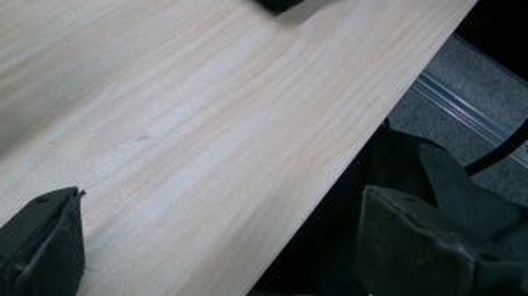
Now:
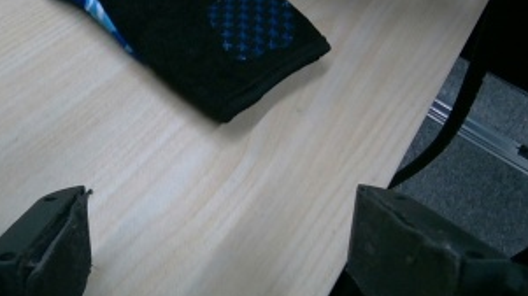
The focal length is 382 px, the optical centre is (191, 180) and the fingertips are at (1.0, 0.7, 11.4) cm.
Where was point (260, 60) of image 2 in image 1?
out of view
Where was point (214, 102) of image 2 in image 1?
out of view
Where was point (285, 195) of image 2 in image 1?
[329, 73]
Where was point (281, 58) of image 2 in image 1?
out of view
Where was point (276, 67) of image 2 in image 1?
out of view
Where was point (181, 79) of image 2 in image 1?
out of view
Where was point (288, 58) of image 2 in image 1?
out of view
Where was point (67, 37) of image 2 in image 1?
out of view
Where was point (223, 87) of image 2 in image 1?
out of view
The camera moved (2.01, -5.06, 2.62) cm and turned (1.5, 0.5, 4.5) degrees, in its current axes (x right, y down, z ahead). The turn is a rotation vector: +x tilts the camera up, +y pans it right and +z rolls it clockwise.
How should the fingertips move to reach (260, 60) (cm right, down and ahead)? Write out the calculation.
In image 1: out of view, so can't triangulate
Estimated depth ≈ 15.1 cm
Right of the camera = (x − centre x) × depth ÷ focal length = (260 − 191) × 15.1 ÷ 382 = 2.7 cm
Down from the camera = (y − centre y) × depth ÷ focal length = (60 − 180) × 15.1 ÷ 382 = -4.7 cm
From the fingertips = (right, down, depth) − fingertips = (2.7, -4.7, 15.1) − (1.0, 0.7, 11.4) = (1.7, -5.4, 3.7) cm
Between the fingers? no
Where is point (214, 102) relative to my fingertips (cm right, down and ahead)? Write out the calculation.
In image 1: out of view, so can't triangulate
Estimated depth ≈ 14.0 cm
Right of the camera = (x − centre x) × depth ÷ focal length = (214 − 191) × 14.0 ÷ 382 = 0.8 cm
Down from the camera = (y − centre y) × depth ÷ focal length = (102 − 180) × 14.0 ÷ 382 = -2.9 cm
From the fingertips = (right, down, depth) − fingertips = (0.8, -2.9, 14.0) − (1.0, 0.7, 11.4) = (-0.2, -3.6, 2.6) cm
Between the fingers? no
